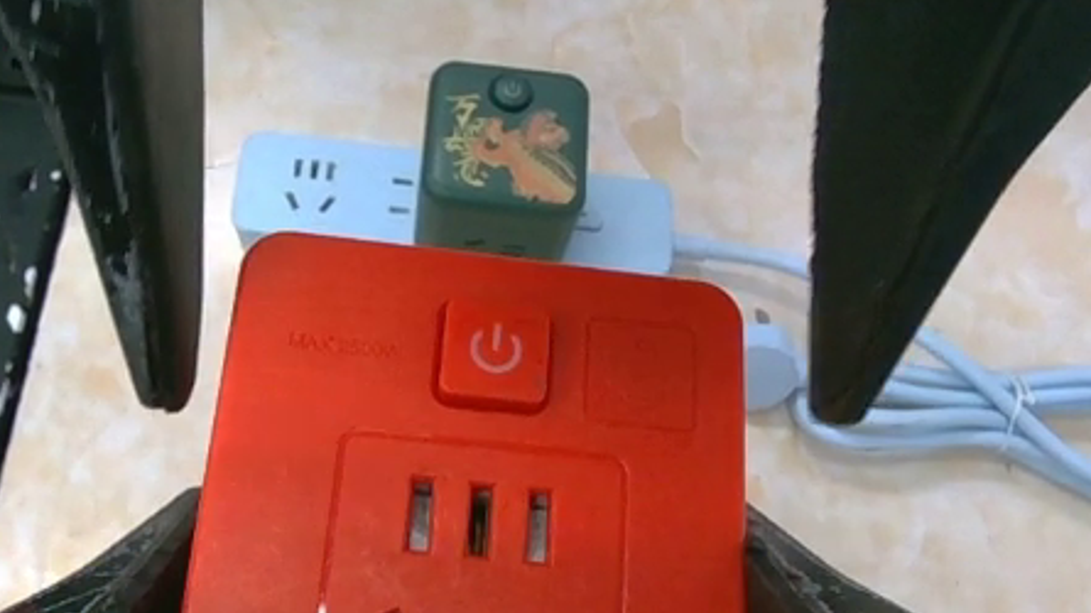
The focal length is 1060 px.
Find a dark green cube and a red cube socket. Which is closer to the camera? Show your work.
Dark green cube: at (503, 150), depth ~ 36.2 cm
Red cube socket: at (467, 597), depth ~ 10.9 cm
Comparison: 10.9 < 36.2
Closer: red cube socket
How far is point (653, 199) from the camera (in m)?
0.429
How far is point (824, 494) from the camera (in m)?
0.427
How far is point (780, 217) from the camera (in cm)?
46.5
